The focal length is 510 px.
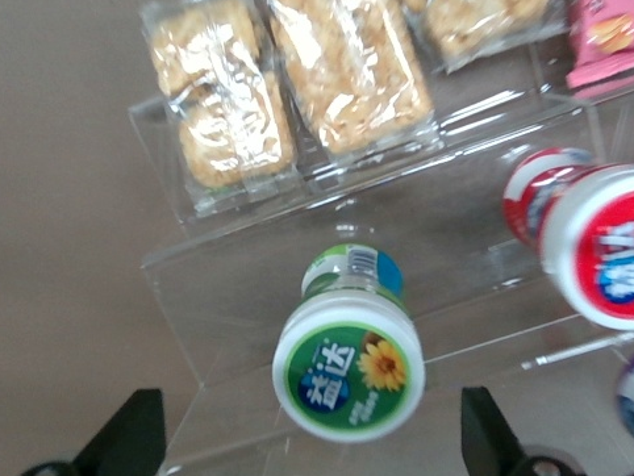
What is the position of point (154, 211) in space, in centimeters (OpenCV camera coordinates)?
(-11.1, -1.9, 35.4)

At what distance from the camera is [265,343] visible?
373 millimetres

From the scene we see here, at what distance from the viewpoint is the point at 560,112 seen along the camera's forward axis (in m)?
0.283

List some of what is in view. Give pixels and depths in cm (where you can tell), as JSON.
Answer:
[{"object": "green gum", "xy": [346, 368], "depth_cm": 18.2}, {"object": "clear acrylic step rack", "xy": [253, 299]}]

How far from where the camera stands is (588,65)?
24.9cm

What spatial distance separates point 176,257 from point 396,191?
0.159 meters

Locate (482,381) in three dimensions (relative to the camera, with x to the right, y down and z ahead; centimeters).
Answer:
(11.9, 10.4, 36.2)

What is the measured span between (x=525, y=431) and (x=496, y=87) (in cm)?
24.3

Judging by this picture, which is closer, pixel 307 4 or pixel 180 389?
pixel 307 4

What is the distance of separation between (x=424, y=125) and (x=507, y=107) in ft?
0.228

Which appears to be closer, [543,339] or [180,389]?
[543,339]

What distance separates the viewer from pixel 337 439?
0.188 m

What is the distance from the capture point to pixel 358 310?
0.179 metres

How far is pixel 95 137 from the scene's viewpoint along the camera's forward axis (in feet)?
1.129

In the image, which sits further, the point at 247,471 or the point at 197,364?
the point at 197,364

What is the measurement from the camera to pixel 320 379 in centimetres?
18.4

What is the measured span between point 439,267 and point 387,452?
0.142m

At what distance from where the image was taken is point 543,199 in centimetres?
19.1
